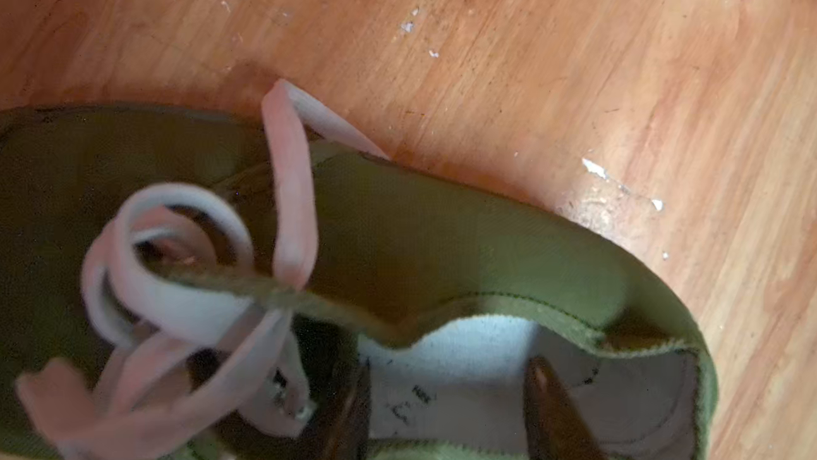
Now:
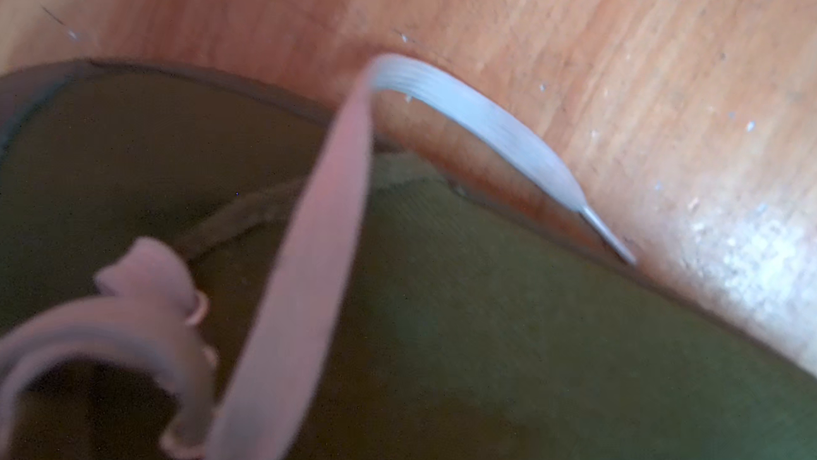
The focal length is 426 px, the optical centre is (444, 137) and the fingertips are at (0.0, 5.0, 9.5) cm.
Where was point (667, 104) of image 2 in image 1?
[469, 140]
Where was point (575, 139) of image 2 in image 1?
[413, 162]
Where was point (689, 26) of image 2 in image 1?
[482, 91]
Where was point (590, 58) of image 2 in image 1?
[422, 109]
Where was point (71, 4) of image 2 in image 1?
out of view
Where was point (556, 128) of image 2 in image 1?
[400, 155]
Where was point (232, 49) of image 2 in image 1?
[128, 88]
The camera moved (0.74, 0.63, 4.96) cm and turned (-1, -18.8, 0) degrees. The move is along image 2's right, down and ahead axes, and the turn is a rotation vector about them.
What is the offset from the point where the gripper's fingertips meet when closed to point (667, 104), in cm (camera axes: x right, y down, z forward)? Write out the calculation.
Match in image 1: (469, 140)
Lens distortion: small
With the camera's turn undone = (469, 140) rotated by (1, 18.8, 0) degrees = (617, 132)
Parallax in x = 617 - 667 = -50 px
Pixels from centre = 617 - 444 = 173 px
Depth = (focal length * move right - pixels from centre * move ahead) / parallax = (426 * 0.74 - 173 * 4.96) / (-50) = (315.24 - 858.08) / (-50) = -542.84 / (-50) = 10.9 cm
Right of the camera = (x - centre x) * depth / focal length = (667 - 444) * 10.9 / 426 = 5.7 cm
Down from the camera = (y - centre y) * depth / focal length = (104 - 137) * 10.9 / 426 = -0.8 cm
From the fingertips = (right, down, depth) - fingertips = (5.7, -0.8, 10.9) - (0.0, 5.0, 9.5) = (5.7, -5.8, 1.4) cm
Would the fingertips close on that exact spot? no
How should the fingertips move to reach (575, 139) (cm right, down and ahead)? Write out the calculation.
Match in image 1: (413, 162)
Lens distortion: small
With the camera's turn undone = (413, 162) rotated by (1, 18.8, 0) degrees = (555, 155)
Parallax in x = 555 - 575 = -20 px
Pixels from centre = 555 - 444 = 111 px
Depth = (focal length * move right - pixels from centre * move ahead) / parallax = (426 * 0.74 - 111 * 4.96) / (-20) = (315.24 - 550.56) / (-20) = -235.32 / (-20) = 11.8 cm
Right of the camera = (x - centre x) * depth / focal length = (575 - 444) * 11.8 / 426 = 3.6 cm
Down from the camera = (y - centre y) * depth / focal length = (139 - 137) * 11.8 / 426 = 0.1 cm
From the fingertips = (right, down, depth) - fingertips = (3.6, 0.1, 11.8) - (0.0, 5.0, 9.5) = (3.6, -4.9, 2.3) cm
Would the fingertips close on that exact spot? no
